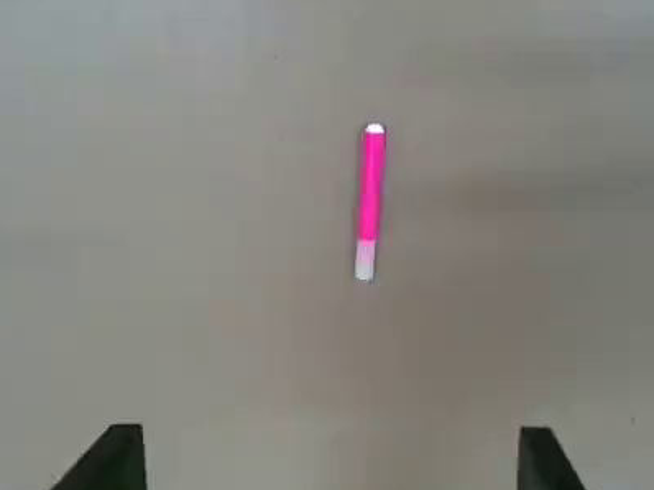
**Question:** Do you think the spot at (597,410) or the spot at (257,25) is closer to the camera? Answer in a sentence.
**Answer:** Of the two, the spot at (597,410) and the spot at (257,25), the one nearest the camera is the spot at (257,25).

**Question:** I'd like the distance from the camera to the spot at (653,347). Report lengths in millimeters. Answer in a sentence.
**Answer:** The spot at (653,347) has a depth from the camera of 575 mm.

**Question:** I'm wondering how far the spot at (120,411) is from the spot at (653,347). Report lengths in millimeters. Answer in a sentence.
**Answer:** Taking depth into account, the spot at (653,347) and the spot at (120,411) are 502 mm apart.

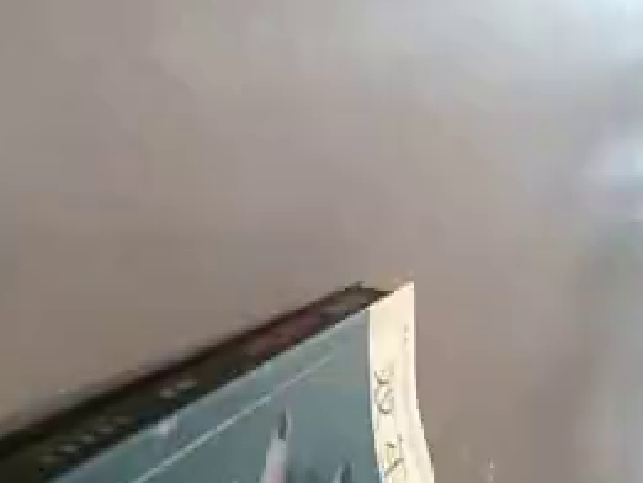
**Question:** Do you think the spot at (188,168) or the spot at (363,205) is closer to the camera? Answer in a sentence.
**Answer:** Of the two, the spot at (188,168) and the spot at (363,205), the one nearest the camera is the spot at (188,168).

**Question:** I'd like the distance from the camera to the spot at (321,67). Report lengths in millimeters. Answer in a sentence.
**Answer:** The spot at (321,67) has a depth from the camera of 298 mm.

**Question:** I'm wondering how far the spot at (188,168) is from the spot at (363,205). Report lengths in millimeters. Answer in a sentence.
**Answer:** Taking depth into account, the spot at (363,205) and the spot at (188,168) are 107 mm apart.

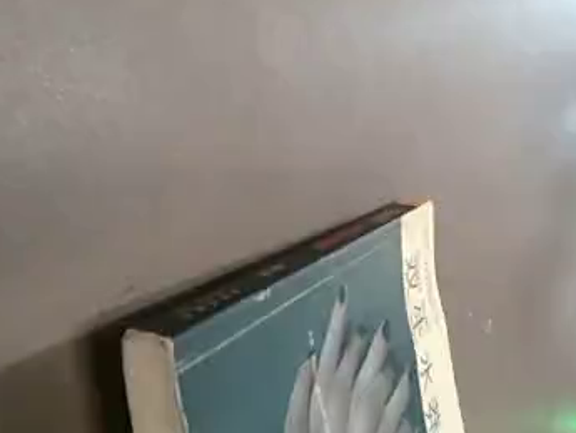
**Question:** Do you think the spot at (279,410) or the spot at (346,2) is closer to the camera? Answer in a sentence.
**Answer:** Of the two, the spot at (279,410) and the spot at (346,2), the one nearest the camera is the spot at (279,410).

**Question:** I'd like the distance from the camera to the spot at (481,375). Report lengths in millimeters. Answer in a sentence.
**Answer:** The spot at (481,375) has a depth from the camera of 422 mm.

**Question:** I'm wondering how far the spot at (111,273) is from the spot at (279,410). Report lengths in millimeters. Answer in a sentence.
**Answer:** Taking depth into account, the spot at (279,410) and the spot at (111,273) are 57 mm apart.

